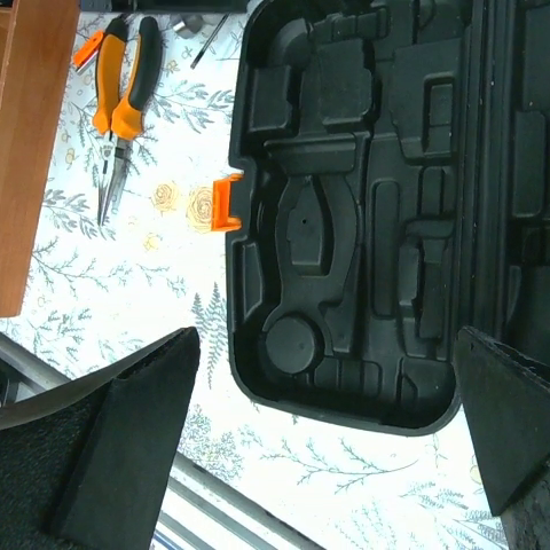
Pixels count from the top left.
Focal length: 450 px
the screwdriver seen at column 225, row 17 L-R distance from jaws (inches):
left: 2.9
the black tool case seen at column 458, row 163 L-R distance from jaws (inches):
right: 2.7
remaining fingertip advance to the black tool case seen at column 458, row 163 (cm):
11.3
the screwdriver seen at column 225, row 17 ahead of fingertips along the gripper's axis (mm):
272
